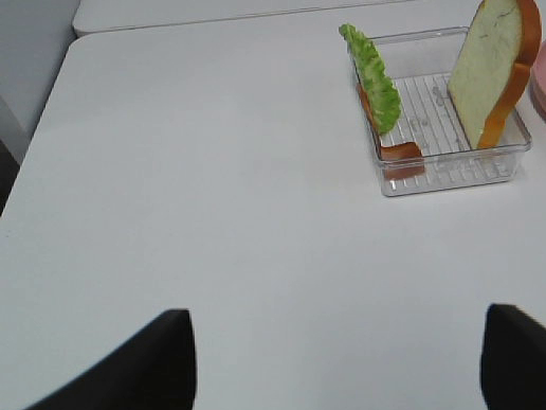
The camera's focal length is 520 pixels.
Compute the lateral displacement of the bread at (494, 61) from the center of the fingertips. No need to be exact.
6 inches right
Given the gripper's current pointing direction, how far ahead of the fingertips is the bread at (494, 61)? No need to be exact.
15 inches
vertical offset of the bread at (494, 61) from the tool axis in the gripper's own frame? No need to be exact.
1 inch up
